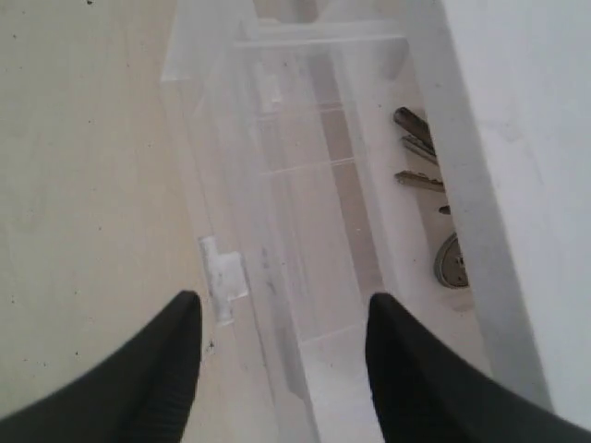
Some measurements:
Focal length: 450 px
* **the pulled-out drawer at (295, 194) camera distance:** 35.2 cm.
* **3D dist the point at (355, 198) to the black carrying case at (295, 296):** Not in view.
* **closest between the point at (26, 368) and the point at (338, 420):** The point at (26, 368).
